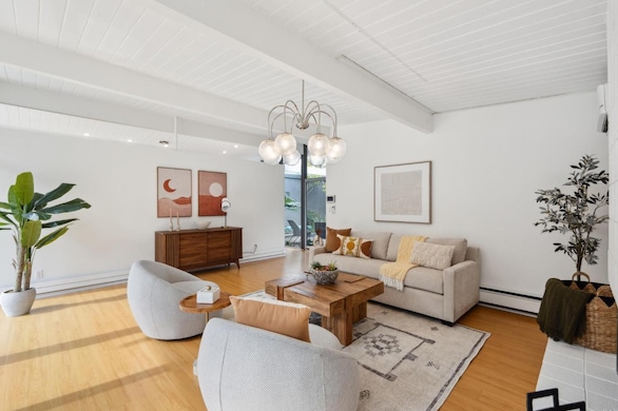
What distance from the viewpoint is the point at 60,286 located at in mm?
4402

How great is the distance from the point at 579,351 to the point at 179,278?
3.96 m

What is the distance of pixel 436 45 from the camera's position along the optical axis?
250 centimetres

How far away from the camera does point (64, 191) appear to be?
3762 millimetres

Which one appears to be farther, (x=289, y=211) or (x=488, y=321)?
(x=289, y=211)

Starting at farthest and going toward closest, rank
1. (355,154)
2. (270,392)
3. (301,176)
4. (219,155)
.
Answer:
(301,176)
(219,155)
(355,154)
(270,392)

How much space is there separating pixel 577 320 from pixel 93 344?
14.4 ft

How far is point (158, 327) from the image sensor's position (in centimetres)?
284

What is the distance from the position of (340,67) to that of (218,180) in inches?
174

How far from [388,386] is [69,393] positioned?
93.5 inches

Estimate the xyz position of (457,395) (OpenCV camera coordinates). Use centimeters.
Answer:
(107, 138, 215)

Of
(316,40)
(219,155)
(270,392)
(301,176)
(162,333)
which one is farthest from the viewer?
(301,176)

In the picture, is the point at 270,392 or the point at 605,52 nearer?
the point at 270,392

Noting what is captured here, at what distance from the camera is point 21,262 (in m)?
3.46

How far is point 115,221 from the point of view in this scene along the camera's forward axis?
5.02 metres

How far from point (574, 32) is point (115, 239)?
21.0 feet

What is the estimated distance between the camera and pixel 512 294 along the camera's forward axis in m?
3.83

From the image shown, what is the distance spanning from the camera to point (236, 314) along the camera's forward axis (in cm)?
174

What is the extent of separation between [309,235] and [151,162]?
4.57 metres

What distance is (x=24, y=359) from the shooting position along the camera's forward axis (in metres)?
2.52

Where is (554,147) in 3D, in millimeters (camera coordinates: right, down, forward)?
(2943, -706, 3572)

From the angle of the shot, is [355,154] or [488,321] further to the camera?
[355,154]

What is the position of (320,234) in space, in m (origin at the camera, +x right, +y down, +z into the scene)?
(0.28, 0.77, 7.78)
